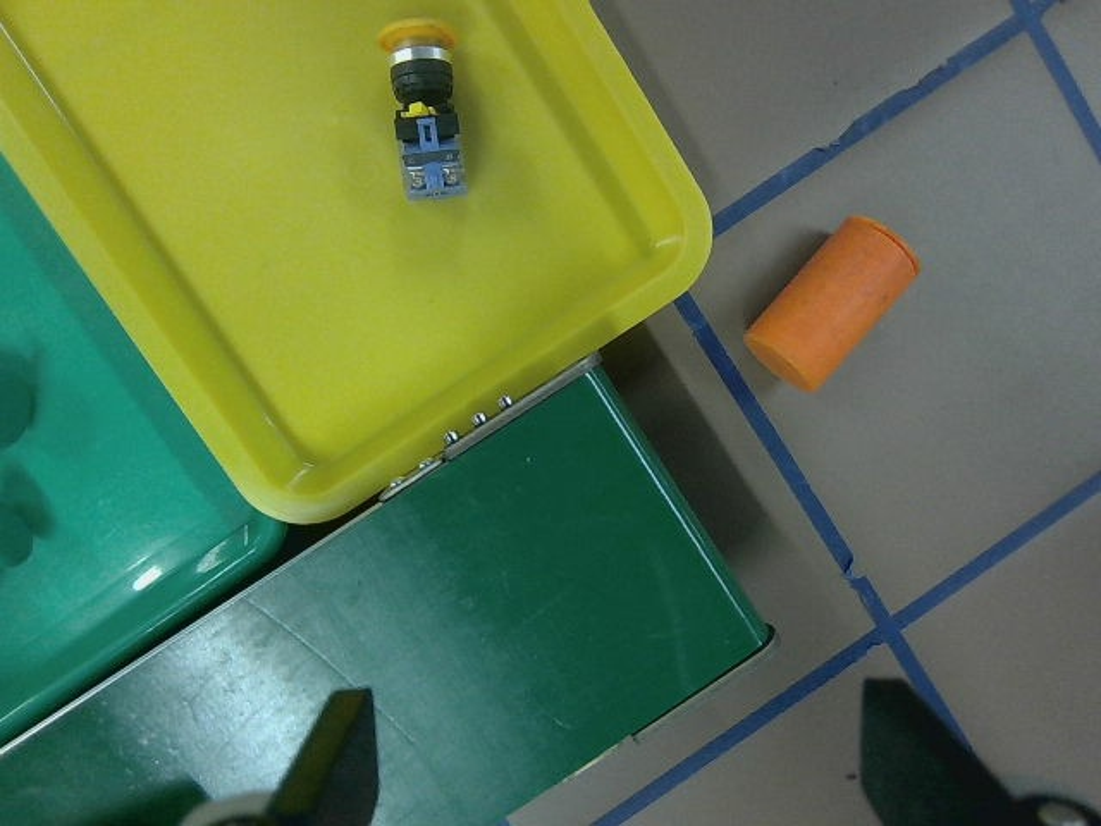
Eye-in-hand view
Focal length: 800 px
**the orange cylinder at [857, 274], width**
4.4 cm.

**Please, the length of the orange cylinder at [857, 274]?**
8.7 cm.

